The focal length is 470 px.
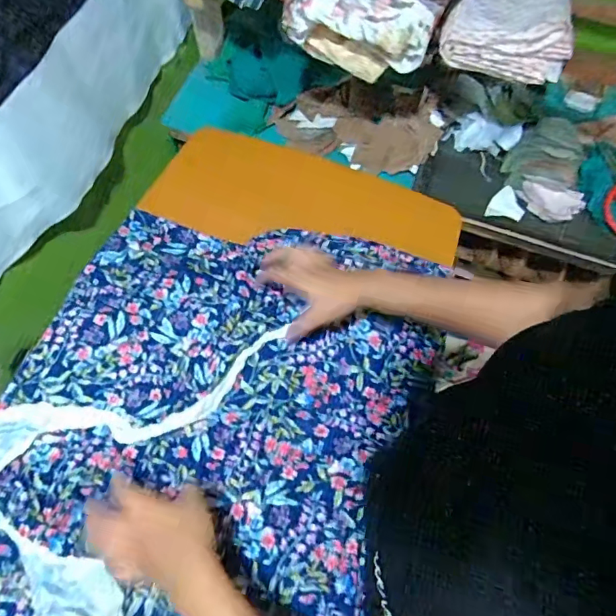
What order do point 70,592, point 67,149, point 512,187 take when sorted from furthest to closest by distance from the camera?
point 512,187 → point 67,149 → point 70,592

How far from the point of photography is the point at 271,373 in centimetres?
61.7

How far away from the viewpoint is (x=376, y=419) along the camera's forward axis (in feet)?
1.956

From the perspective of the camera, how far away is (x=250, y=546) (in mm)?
537

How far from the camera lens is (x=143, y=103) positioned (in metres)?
0.946

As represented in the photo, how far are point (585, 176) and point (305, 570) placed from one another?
80.0 cm

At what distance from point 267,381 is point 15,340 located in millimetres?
557

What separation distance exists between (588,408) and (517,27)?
507 millimetres

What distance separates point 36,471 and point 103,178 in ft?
2.204

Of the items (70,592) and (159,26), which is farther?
(159,26)

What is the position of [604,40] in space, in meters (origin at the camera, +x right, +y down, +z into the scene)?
(0.486, -0.440, 0.759)

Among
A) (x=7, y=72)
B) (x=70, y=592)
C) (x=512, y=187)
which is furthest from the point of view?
(x=512, y=187)

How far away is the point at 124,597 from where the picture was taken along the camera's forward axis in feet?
1.672

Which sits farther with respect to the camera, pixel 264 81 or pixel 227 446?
pixel 264 81

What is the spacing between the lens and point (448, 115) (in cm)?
90.6

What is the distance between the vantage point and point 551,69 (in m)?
0.645

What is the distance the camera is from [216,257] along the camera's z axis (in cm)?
68.6

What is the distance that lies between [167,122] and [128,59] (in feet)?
0.433

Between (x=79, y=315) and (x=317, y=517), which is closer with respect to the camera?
(x=317, y=517)

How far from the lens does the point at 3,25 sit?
56.7 cm

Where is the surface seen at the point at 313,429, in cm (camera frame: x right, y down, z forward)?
(0.5, 14.7, 59.1)

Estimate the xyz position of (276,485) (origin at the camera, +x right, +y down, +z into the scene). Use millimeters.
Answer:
(-37, 203, 561)

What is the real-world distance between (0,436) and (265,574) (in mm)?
355
